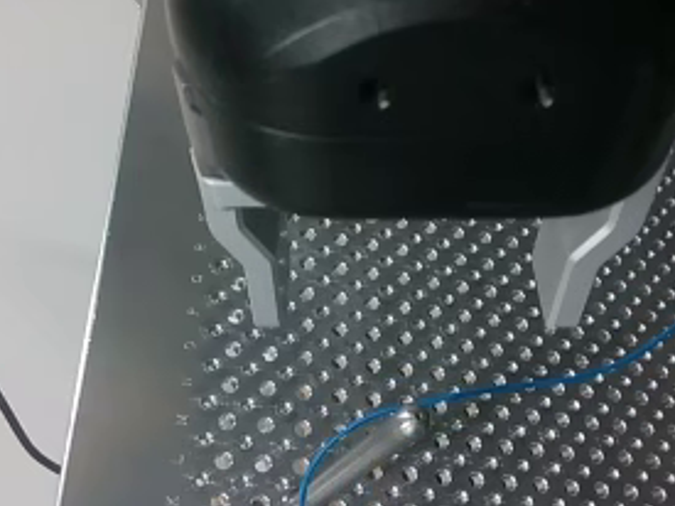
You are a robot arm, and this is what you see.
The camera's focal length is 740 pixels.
Find the distance between the metal post seen at (362, 455) and the camera. Use centimeters.
=> 27.6cm
does the spot at pixel (659, 467) exceed 100cm in distance from the camera
=> no
Say the depth of the spot at pixel (222, 492). Use centimeters.
=> 36.6cm
Find the distance between the spot at pixel (465, 438) and the camera. Use centimeters.
=> 41.9cm
I'd like the distance from the camera to the spot at pixel (479, 477). Use centimeters.
=> 41.2cm
Please report the distance between the lens and the spot at pixel (511, 264). Use centimeters.
=> 48.8cm
What depth does the camera see the spot at pixel (440, 318) at? Use centimeters.
=> 45.1cm
What is the true 3D distance from the metal post seen at (362, 455) to the spot at pixel (511, 264)? Use centimeters.
=> 24.7cm
